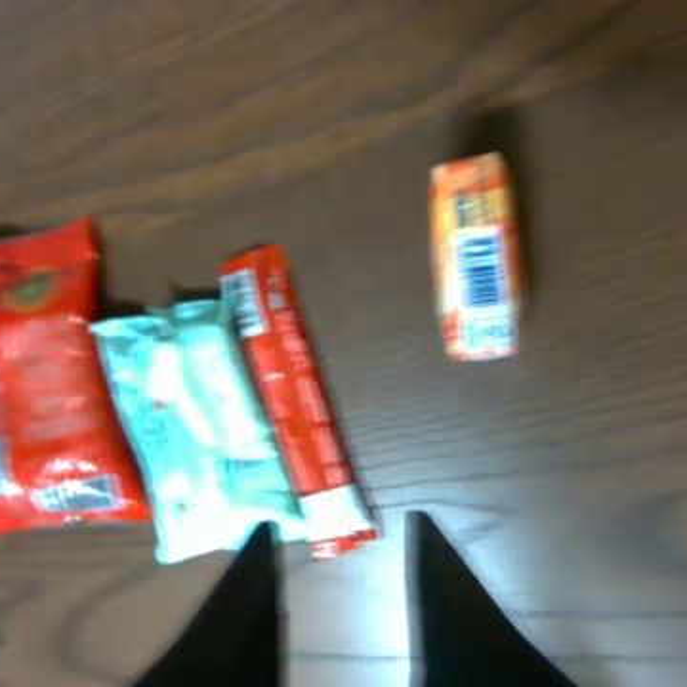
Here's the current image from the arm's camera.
Operator: Align with the small orange box @ (x=474, y=220): left or right?
[a] left
[b] right
Robot: b
Operator: Please tell me if, in the camera image, the end effector must shift up or down to be aimed at the small orange box @ (x=474, y=220).
[a] up
[b] down
Robot: a
Operator: how far is the hand from the barcode @ (x=241, y=287) at the finger tips
[a] 102.1 centimetres
[b] 22.4 centimetres
[c] 47.8 centimetres
[d] 218.0 centimetres
Robot: b
Operator: Is the small orange box @ (x=474, y=220) beyond where the jaws end up after a 8 centimetres advance along their pointing direction?
[a] No
[b] Yes
Robot: b
